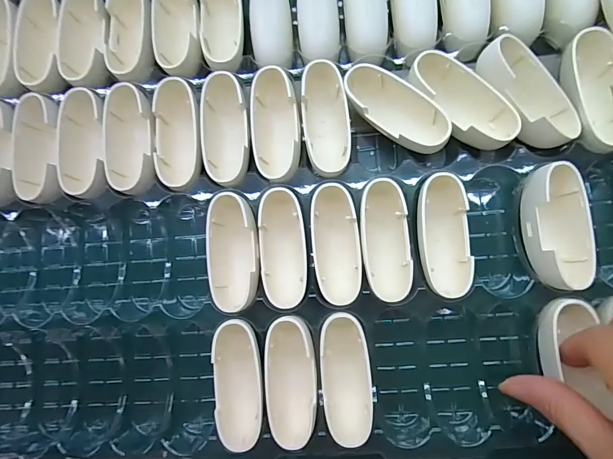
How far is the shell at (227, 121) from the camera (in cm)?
23.9
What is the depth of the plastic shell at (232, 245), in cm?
23.2
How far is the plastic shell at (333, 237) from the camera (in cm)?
22.8
